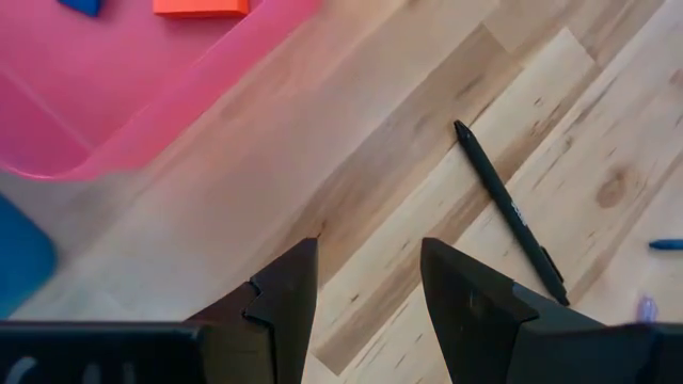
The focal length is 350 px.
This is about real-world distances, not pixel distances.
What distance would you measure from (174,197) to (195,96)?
58 mm

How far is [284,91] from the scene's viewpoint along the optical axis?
0.20 meters

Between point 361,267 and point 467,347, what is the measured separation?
13.5 cm

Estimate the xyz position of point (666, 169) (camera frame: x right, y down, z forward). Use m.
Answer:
(0.241, -0.020, 0.256)

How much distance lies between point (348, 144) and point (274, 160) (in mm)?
45

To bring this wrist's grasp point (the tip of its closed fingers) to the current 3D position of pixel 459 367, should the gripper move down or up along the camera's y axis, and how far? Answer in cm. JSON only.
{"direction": "down", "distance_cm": 2.2}

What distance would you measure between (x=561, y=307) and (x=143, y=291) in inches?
7.71

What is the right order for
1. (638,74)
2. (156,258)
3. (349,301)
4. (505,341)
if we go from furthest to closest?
(638,74)
(349,301)
(156,258)
(505,341)

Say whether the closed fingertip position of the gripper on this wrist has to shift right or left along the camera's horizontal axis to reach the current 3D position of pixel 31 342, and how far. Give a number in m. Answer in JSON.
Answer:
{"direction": "left", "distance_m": 0.042}

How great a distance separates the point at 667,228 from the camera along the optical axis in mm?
255

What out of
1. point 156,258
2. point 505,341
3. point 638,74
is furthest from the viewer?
point 638,74

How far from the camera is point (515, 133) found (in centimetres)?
23.2

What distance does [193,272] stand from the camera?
192 millimetres

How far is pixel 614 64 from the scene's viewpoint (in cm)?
24.9

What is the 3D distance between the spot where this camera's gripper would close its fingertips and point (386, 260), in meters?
0.11

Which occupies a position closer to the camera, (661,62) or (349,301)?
(349,301)

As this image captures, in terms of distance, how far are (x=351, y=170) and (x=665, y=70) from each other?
0.25 meters

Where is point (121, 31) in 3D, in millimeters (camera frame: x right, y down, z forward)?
(-121, -89, 186)

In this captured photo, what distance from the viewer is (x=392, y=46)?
0.711 feet

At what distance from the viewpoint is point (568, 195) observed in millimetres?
239

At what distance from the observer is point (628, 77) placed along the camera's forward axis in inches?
9.89

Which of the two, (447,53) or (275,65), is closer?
(275,65)

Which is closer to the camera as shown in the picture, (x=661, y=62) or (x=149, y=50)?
(x=149, y=50)

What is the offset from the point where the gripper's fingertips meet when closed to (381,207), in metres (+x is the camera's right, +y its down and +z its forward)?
(0.013, -0.012, 0.104)

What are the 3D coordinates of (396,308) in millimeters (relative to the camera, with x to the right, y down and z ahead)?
(33, 70, 214)

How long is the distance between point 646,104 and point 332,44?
0.24 meters

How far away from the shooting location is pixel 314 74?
207 mm
